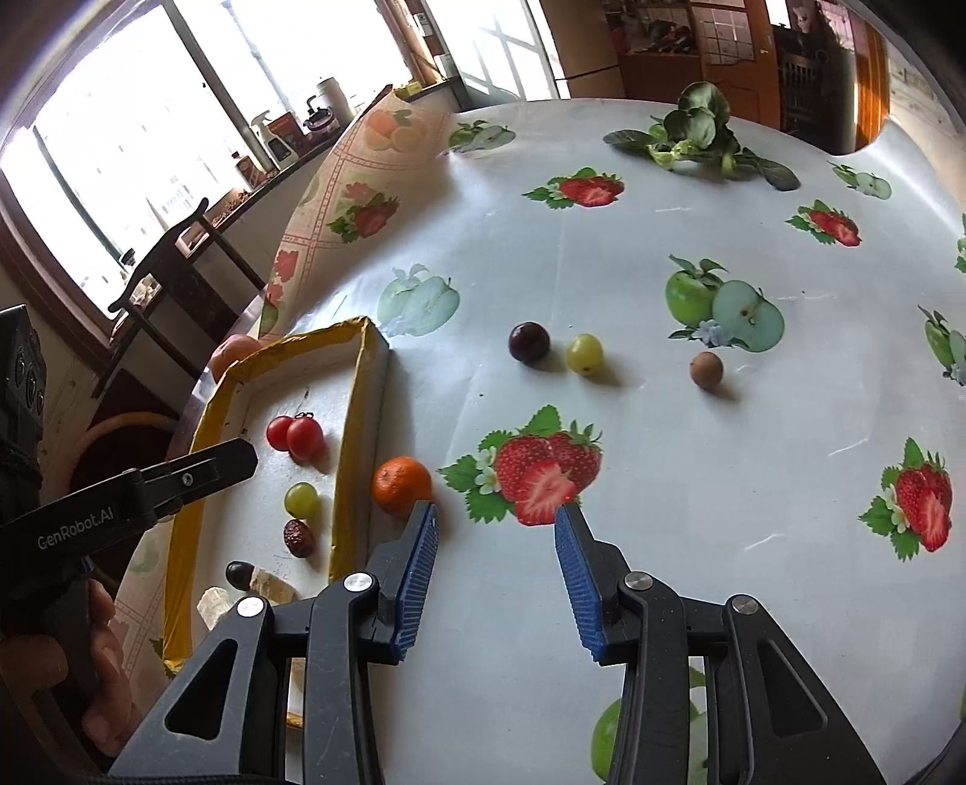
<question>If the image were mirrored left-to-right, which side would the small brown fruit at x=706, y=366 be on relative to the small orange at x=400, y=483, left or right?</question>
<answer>left</answer>
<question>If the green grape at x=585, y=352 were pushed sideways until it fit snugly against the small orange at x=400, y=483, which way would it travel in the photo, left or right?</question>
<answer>left</answer>
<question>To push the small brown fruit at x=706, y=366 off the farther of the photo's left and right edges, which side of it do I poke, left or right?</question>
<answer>right</answer>
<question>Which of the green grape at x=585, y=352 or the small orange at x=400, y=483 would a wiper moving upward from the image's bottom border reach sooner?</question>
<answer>the small orange</answer>
